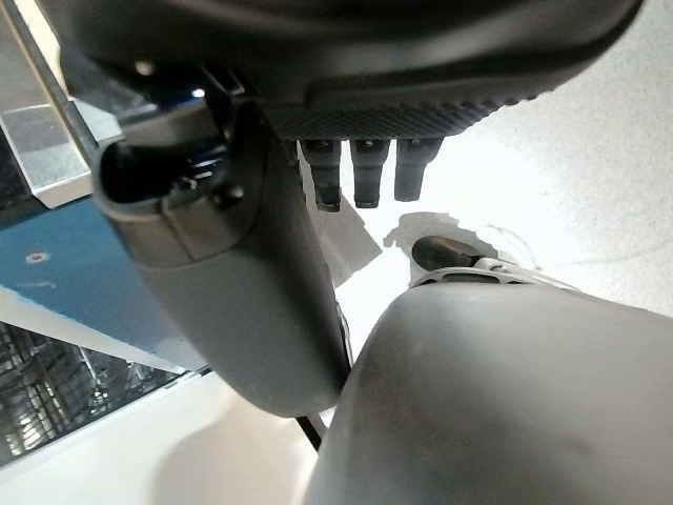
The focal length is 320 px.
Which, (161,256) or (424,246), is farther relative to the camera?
(424,246)

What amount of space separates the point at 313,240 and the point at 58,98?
162 millimetres

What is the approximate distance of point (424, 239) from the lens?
0.647 meters

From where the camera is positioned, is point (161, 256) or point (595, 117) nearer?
point (161, 256)

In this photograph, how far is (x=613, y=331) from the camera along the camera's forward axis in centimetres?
7.6

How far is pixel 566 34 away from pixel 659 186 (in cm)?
71.1

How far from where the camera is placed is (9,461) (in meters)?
0.345

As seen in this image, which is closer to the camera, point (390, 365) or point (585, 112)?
point (390, 365)

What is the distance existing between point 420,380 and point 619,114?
732mm

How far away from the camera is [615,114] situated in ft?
1.806

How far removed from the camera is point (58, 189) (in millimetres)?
140

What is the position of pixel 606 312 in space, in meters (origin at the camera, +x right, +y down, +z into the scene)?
(0.071, 0.014, 0.084)

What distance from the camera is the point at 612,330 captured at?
0.076m

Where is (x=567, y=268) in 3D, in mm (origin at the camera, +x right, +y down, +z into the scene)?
(419, 14, 579)

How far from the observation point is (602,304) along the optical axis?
0.094 metres

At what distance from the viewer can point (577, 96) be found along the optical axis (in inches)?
22.41

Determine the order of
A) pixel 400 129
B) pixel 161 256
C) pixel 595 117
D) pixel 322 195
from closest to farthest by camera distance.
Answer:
pixel 161 256 < pixel 400 129 < pixel 322 195 < pixel 595 117

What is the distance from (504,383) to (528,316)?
0.086ft

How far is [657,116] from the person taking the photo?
53.1 centimetres

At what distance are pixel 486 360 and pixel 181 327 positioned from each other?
0.193ft

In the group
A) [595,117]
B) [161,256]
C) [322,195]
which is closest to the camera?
[161,256]

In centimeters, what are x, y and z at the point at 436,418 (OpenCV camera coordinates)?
(1.8, 2.8, 5.6)

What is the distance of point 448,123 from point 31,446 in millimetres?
555
